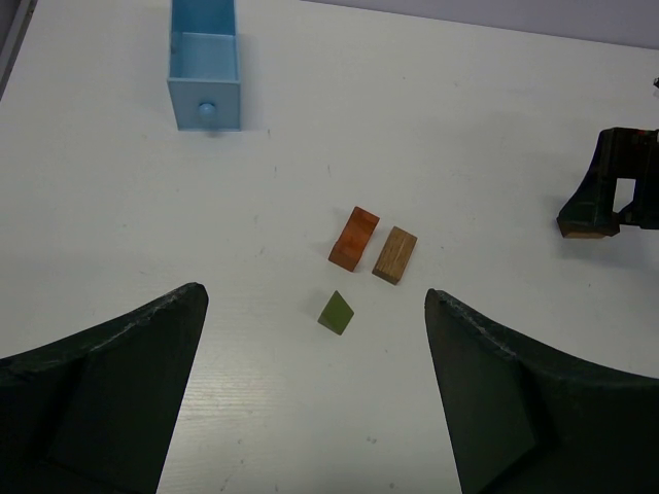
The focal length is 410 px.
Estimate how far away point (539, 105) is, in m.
0.61
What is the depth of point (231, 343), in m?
0.38
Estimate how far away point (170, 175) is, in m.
0.44
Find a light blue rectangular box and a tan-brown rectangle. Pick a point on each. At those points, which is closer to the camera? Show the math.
Light blue rectangular box: at (204, 66), depth ≈ 51.4 cm
Tan-brown rectangle: at (399, 246), depth ≈ 44.1 cm
Depths: 44.1 < 51.4
Closer: tan-brown rectangle
